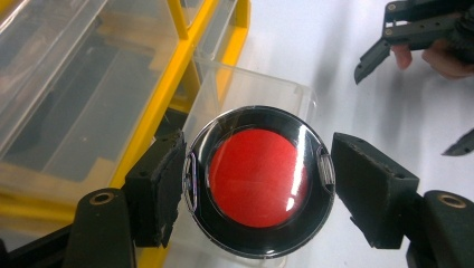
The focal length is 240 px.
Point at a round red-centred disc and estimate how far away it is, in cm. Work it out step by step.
Location: (257, 170)
Edges: (258, 128), (258, 227)
Apparent size = 227 − 128 = 99 px
Real size ≈ 3.4 cm
Depth = focal length × real size / apparent size = 240 × 3.4 / 99 = 8.2 cm
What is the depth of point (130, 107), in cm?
13.8
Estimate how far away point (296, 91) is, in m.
0.17
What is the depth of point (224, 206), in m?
0.08
